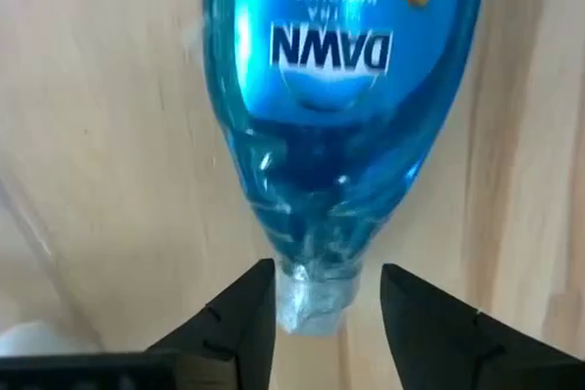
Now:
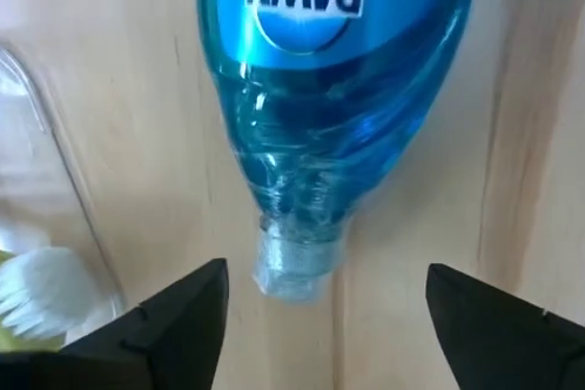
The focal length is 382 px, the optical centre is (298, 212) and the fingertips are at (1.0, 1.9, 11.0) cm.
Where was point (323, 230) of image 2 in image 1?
[348, 268]
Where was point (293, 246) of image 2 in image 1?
[318, 286]
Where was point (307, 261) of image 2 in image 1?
[332, 297]
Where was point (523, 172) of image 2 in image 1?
[495, 184]
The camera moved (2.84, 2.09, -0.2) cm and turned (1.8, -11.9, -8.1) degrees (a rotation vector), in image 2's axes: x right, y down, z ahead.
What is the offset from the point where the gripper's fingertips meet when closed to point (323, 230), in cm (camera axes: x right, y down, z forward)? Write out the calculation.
Same point in image 1: (348, 268)
Lens distortion: small
Without the rotation = (348, 268) rotated by (-1.8, 11.9, 8.1) degrees = (422, 296)
Shift in x = 422 - 323 = 99 px
Pixels from centre = 422 - 298 = 124 px
Depth = (focal length × move right - pixels from centre × move ahead) / shift = (382 × 2.84 - 124 × (-0.2)) / 99 = (1084.88 - (-24.8)) / 99 = 1109.68 / 99 = 11.2 cm
Right of the camera = (x - centre x) × depth / focal length = (323 - 298) × 11.2 / 382 = 0.7 cm
Down from the camera = (y - centre y) × depth / focal length = (230 - 212) × 11.2 / 382 = 0.5 cm
From the fingertips = (right, down, depth) - fingertips = (0.7, 0.5, 11.2) - (1.0, 1.9, 11.0) = (-0.3, -1.4, 0.2) cm
Would closing now pinch that exact spot? maybe
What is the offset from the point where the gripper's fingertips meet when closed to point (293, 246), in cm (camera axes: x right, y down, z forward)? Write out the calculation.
Same point in image 1: (318, 286)
Lens distortion: small
Without the rotation = (318, 286) rotated by (-1.8, 11.9, 8.1) degrees = (388, 309)
Shift in x = 388 - 293 = 95 px
Pixels from centre = 388 - 298 = 90 px
Depth = (focal length × move right - pixels from centre × move ahead) / shift = (382 × 2.84 - 90 × (-0.2)) / 95 = (1084.88 - (-18)) / 95 = 1102.88 / 95 = 11.6 cm
Right of the camera = (x - centre x) × depth / focal length = (293 - 298) × 11.6 / 382 = -0.2 cm
Down from the camera = (y - centre y) × depth / focal length = (246 - 212) × 11.6 / 382 = 1.0 cm
From the fingertips = (right, down, depth) - fingertips = (-0.2, 1.0, 11.6) - (1.0, 1.9, 11.0) = (-1.2, -0.9, 0.6) cm
Would closing now pinch that exact spot? maybe
